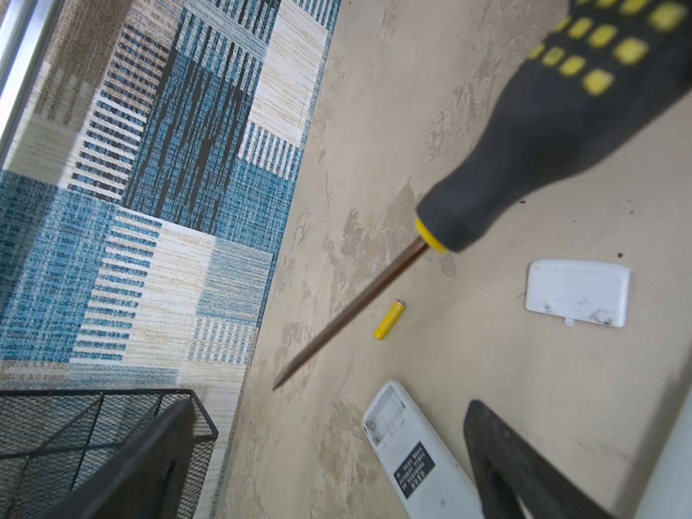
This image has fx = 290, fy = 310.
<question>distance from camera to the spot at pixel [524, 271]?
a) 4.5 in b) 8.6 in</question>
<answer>b) 8.6 in</answer>
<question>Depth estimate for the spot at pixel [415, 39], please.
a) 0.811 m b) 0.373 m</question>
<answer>b) 0.373 m</answer>
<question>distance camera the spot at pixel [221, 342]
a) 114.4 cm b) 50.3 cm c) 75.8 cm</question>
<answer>b) 50.3 cm</answer>
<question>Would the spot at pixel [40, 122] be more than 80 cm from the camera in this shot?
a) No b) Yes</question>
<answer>a) No</answer>
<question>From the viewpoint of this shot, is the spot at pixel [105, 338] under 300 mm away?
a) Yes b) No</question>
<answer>b) No</answer>
